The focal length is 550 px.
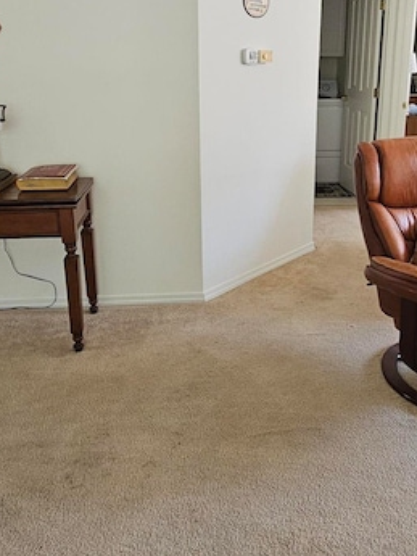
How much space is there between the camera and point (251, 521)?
176 centimetres

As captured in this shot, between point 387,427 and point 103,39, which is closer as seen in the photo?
point 387,427

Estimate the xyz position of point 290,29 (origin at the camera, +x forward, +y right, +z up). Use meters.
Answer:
(3.12, 0.50, 1.51)

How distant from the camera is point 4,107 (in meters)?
2.69

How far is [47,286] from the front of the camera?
3069 mm

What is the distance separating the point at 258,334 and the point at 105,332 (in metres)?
0.76

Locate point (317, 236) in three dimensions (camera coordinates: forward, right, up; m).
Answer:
(4.17, 0.85, 0.35)

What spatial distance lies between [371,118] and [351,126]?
509 millimetres

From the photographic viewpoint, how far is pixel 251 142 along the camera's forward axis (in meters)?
3.11

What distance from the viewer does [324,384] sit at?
7.80 feet

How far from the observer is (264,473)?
6.34ft

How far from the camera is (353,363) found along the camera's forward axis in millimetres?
2517

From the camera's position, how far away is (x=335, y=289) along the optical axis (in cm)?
327

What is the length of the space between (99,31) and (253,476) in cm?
209

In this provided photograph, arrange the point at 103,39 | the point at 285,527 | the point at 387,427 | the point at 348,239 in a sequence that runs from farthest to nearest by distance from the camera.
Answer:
the point at 348,239 → the point at 103,39 → the point at 387,427 → the point at 285,527

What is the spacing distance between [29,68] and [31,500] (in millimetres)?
1915

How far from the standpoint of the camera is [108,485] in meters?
1.92

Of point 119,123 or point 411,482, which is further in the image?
point 119,123

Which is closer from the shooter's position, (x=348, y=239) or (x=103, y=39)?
(x=103, y=39)

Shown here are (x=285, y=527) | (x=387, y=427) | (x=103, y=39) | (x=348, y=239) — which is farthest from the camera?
(x=348, y=239)

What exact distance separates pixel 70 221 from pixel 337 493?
1.50 metres

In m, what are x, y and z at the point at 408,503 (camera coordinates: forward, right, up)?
(1.79, 0.63, -0.68)

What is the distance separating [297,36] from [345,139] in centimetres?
249
